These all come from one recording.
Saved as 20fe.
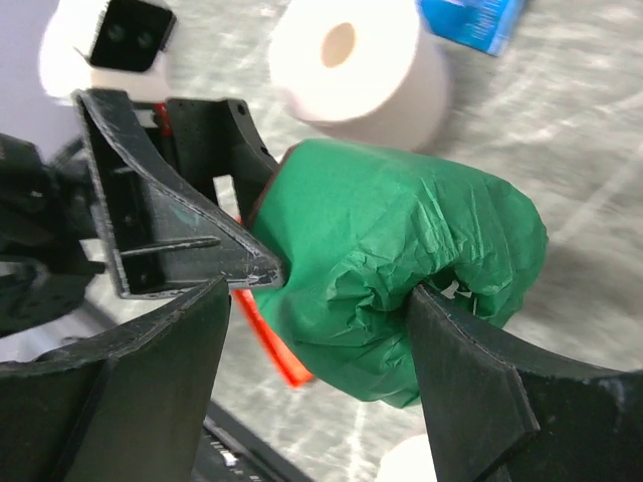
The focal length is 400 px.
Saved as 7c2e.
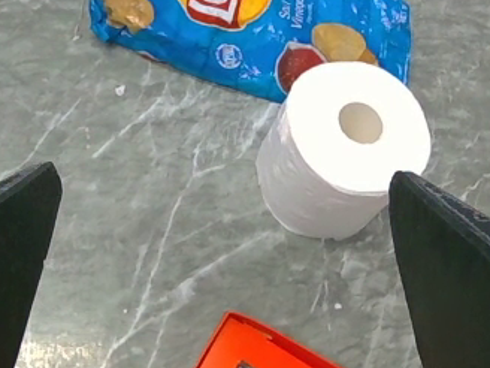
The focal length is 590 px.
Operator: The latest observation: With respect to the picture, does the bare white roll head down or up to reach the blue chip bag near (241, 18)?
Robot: up
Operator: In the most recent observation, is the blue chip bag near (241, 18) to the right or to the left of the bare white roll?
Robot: left
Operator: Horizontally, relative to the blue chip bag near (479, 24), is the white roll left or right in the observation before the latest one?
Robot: left
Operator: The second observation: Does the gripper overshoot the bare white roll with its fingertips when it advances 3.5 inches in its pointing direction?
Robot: No
